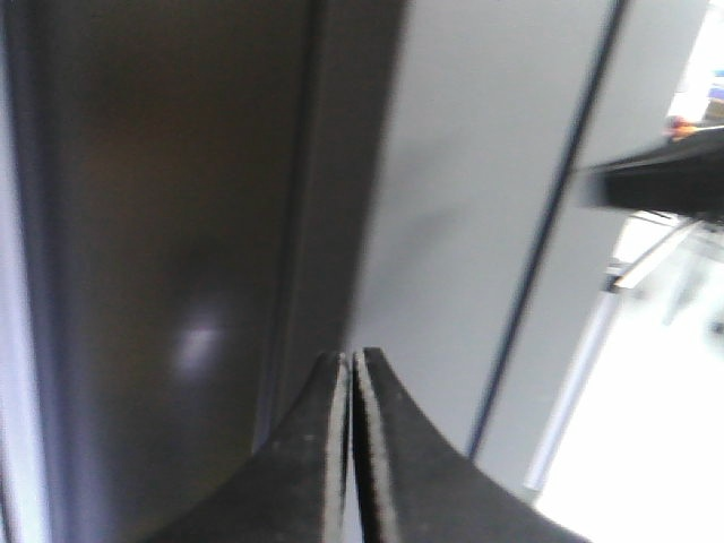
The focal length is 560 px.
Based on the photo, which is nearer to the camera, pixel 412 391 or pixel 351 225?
pixel 351 225

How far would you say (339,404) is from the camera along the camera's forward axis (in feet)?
0.31

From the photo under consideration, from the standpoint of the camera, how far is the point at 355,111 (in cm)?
23.4

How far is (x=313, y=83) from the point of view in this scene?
228 millimetres

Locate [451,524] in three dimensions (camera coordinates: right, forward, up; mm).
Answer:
(11, 60, -30)

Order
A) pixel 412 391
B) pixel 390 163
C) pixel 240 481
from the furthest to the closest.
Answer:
pixel 412 391 → pixel 390 163 → pixel 240 481

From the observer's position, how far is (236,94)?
22.1cm

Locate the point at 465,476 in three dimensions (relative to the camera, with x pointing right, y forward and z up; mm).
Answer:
(15, 72, -29)

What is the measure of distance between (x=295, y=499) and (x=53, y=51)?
18.7 centimetres

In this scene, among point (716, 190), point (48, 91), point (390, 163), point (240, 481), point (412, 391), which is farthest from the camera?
point (412, 391)

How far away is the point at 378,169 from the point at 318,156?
0.03 m

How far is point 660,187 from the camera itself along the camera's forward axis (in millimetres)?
359

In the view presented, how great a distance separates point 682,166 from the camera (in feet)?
1.15

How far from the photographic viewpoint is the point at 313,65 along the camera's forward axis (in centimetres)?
22.5

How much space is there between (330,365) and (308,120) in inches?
5.85

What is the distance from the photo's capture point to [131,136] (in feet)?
0.72

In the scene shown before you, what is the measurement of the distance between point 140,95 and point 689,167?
31.9 centimetres

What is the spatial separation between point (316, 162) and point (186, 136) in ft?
0.18

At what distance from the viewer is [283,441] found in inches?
3.24

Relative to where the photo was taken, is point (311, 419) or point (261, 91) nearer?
point (311, 419)

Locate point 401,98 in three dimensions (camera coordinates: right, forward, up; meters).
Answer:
(0.023, 0.238, 0.063)

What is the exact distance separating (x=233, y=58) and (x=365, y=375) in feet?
0.51

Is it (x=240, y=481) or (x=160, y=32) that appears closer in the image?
(x=240, y=481)
